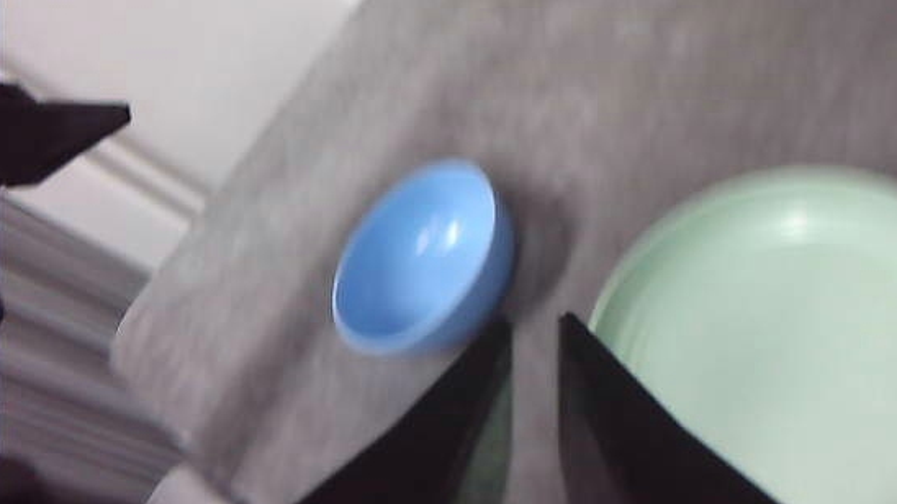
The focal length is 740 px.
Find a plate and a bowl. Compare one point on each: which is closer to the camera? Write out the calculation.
Plate: pixel (815, 354), depth ≈ 34.4 cm
Bowl: pixel (424, 257), depth ≈ 53.7 cm
Compare the depths: 34.4 < 53.7
Closer: plate
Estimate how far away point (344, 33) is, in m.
0.89
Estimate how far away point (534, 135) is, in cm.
56.3
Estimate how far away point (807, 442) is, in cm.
32.4
